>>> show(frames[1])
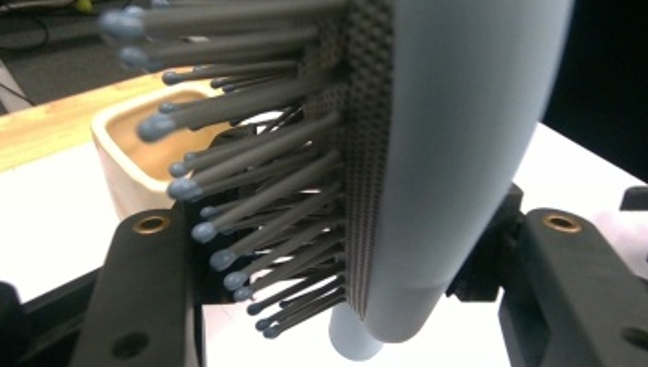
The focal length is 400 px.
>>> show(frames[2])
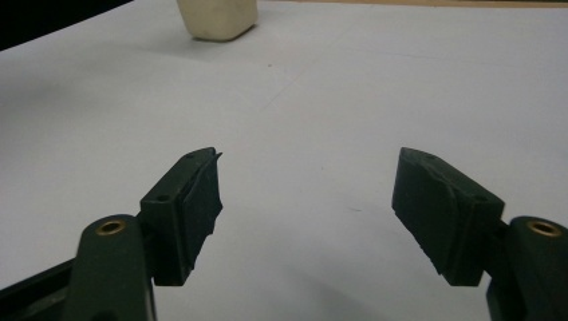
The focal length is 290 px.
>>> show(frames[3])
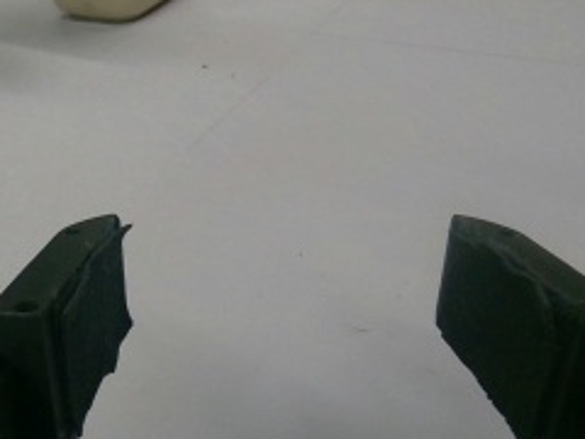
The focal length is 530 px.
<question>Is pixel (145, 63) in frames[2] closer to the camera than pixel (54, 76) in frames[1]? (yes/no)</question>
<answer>Yes</answer>
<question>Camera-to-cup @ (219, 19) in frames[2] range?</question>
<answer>Roughly 0.344 metres</answer>
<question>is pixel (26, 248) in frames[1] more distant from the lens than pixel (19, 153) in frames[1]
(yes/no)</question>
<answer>No</answer>
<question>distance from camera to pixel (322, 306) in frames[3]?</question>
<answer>Roughly 0.170 metres</answer>
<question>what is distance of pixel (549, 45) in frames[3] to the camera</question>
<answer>Roughly 0.295 metres</answer>
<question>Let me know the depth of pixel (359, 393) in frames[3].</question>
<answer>Roughly 0.147 metres</answer>
